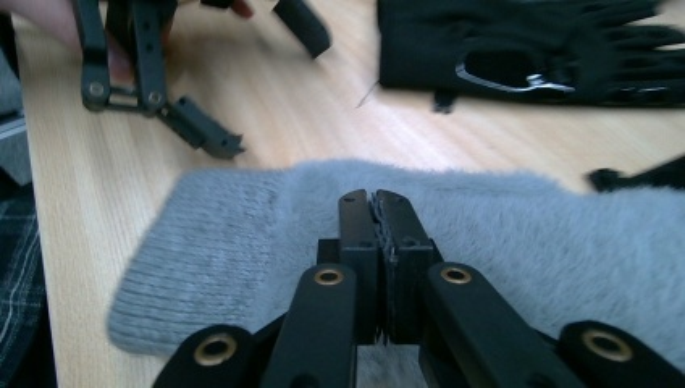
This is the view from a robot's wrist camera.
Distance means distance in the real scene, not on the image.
[INFO] the spot at <331, 118> / the spot at <538, 354> distance: 0.18 m
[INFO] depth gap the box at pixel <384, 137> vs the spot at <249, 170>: No box in this image
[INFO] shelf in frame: Nope
[INFO] black glove position in the image: <517, 55>
